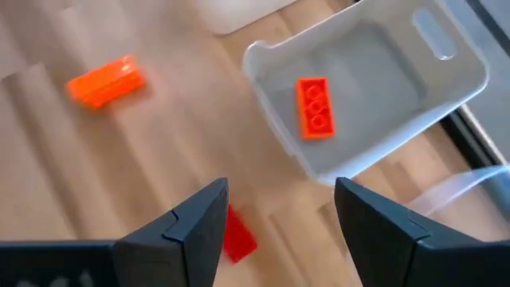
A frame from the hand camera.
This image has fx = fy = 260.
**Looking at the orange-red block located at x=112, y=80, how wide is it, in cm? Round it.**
3

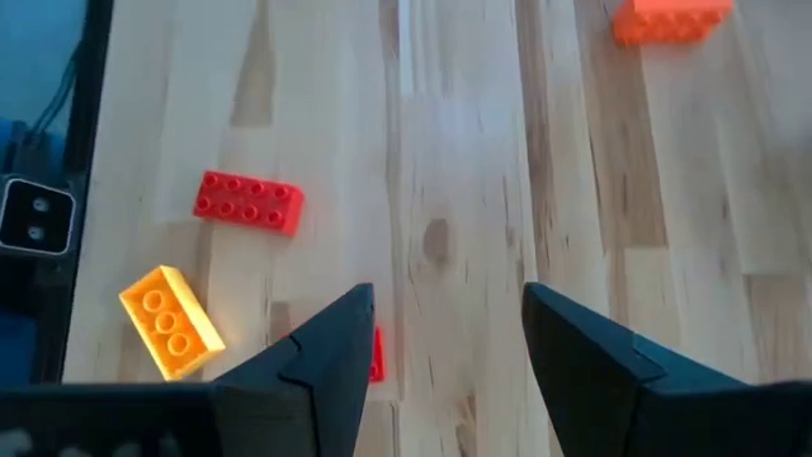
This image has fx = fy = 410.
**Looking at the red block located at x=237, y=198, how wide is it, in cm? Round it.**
3

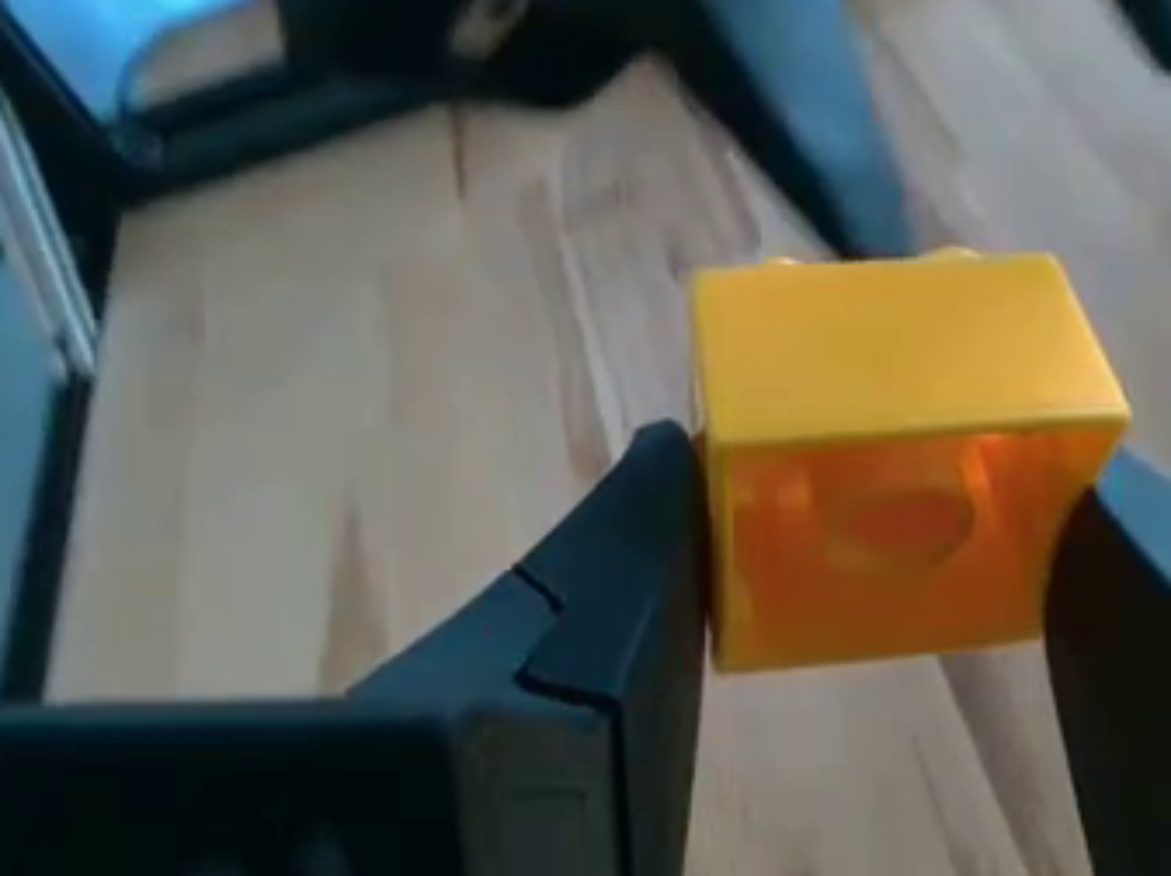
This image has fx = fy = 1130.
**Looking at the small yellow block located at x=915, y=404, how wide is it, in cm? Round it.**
3

